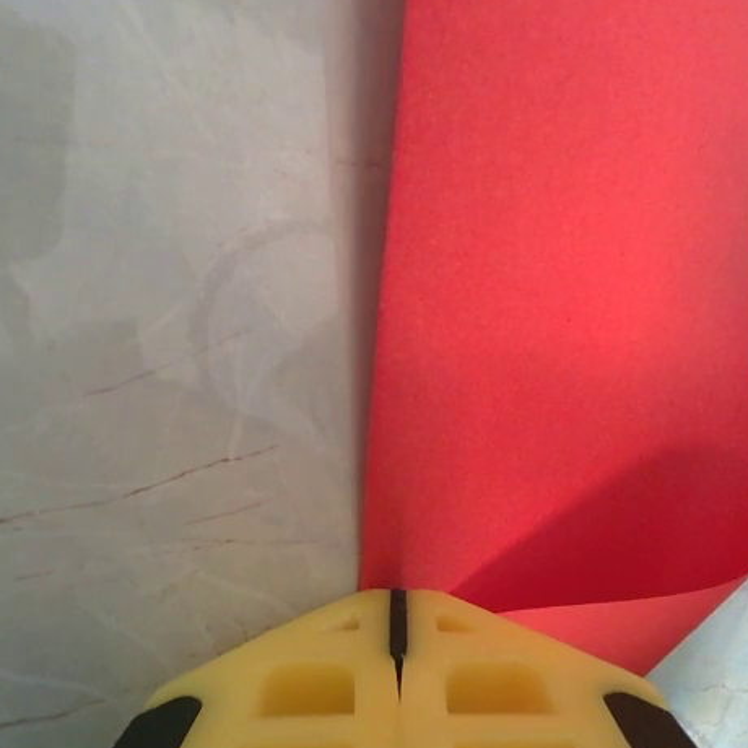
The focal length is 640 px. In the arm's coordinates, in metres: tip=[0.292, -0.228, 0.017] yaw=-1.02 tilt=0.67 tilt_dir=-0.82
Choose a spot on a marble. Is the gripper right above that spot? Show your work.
Marble: pixel (137, 179)
Where the gripper would land: (390, 617)
Offset right in the image ≈ -0.027 m
Offset up in the image ≈ 0.063 m
Image right, in the arm's axes = (cos(yaw), sin(yaw)) = (cos(-1.02), sin(-1.02)) = (0.523, -0.852)
Image up, in the arm's axes = (-sin(yaw), cos(yaw)) = (0.852, 0.523)
Move = offset right × image right + offset up × image up = -0.027 × (0.523, -0.852) + 0.063 × (0.852, 0.523) = (0.040, 0.056) m
Target = tip + move = (0.292, -0.228) + (0.040, 0.056) = (0.332, -0.172) m
Length of the move = √(0.040² + 0.056²) = 0.069 m
Lined up (within 0.02 m)? 0.069 ≥ 0.02, so no
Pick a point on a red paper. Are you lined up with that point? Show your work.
Red paper: pixel (574, 472)
Where the gripper would land: (390, 617)
Offset right in the image ≈ 0.037 m
Offset up in the image ≈ 0.014 m
Image right, in the arm's axes = (cos(yaw), sin(yaw)) = (cos(-1.02), sin(-1.02)) = (0.523, -0.852)
Image up, in the arm's axes = (-sin(yaw), cos(yaw)) = (0.852, 0.523)
Move = offset right × image right + offset up × image up = 0.037 × (0.523, -0.852) + 0.014 × (0.852, 0.523) = (0.031, -0.024) m
Target = tip + move = (0.292, -0.228) + (0.031, -0.024) = (0.323, -0.252) m
Length of the move = √(0.031² + (-0.024)²) = 0.039 m
Lined up (within 0.02 m)? 0.039 ≥ 0.02, so no
